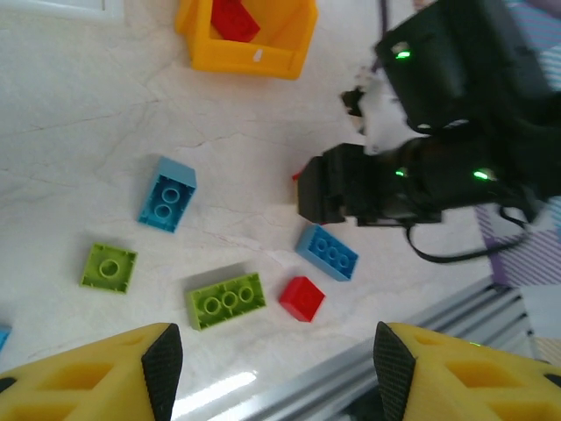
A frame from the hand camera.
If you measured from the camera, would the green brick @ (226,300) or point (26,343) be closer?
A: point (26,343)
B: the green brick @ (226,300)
A
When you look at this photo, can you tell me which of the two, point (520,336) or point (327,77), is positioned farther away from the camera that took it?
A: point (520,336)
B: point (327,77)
A
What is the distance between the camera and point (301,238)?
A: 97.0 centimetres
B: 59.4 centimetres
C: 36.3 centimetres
C
